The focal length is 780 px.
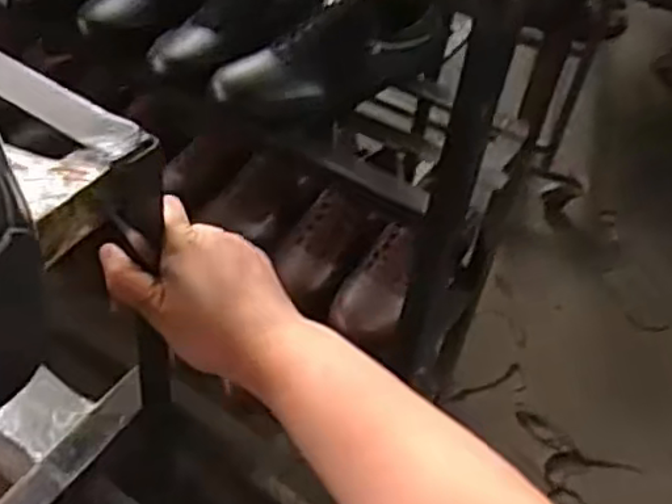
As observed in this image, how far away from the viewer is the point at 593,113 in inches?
110.75

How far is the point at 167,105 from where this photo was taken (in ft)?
3.246

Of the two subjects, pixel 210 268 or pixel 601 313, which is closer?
pixel 210 268

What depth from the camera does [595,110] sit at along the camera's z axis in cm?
281.2

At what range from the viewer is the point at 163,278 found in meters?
0.438

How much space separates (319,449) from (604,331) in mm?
1843

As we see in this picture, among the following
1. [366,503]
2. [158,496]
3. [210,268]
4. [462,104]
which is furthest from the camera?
[158,496]

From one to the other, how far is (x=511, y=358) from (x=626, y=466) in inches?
14.82

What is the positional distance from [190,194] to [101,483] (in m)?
0.389

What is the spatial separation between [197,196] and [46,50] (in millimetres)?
385

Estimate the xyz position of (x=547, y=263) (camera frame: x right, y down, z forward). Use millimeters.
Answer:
(584, 29, 2240)

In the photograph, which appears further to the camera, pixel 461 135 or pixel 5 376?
pixel 461 135

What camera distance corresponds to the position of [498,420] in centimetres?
191.7

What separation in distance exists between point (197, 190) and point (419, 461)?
26.86 inches

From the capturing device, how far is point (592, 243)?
244.7cm

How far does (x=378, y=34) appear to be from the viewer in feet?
2.700

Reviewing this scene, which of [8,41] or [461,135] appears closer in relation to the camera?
[461,135]

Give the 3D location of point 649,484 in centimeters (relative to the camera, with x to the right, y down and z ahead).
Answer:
(70.1, 52.2, 186.7)

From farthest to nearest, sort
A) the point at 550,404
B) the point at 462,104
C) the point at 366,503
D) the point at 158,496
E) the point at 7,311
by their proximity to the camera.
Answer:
1. the point at 550,404
2. the point at 158,496
3. the point at 462,104
4. the point at 366,503
5. the point at 7,311

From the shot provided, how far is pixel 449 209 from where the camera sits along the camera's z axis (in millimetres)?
708

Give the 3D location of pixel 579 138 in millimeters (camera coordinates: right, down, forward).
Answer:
(856, -404, 2840)

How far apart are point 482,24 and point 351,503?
35.5 centimetres

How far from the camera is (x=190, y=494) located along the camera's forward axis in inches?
57.52
